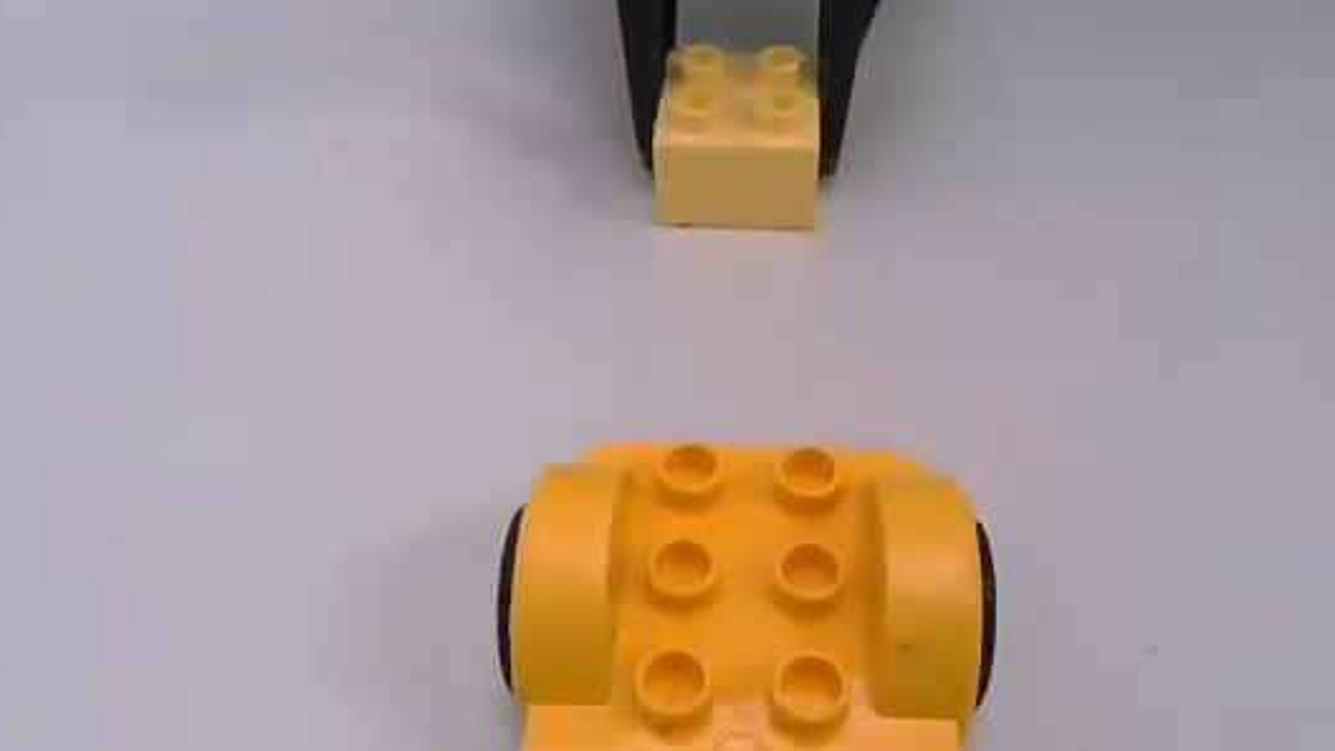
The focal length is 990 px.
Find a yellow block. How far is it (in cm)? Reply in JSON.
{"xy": [739, 125], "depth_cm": 19.3}
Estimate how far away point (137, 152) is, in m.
0.220
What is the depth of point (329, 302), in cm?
19.0
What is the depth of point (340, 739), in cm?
13.7
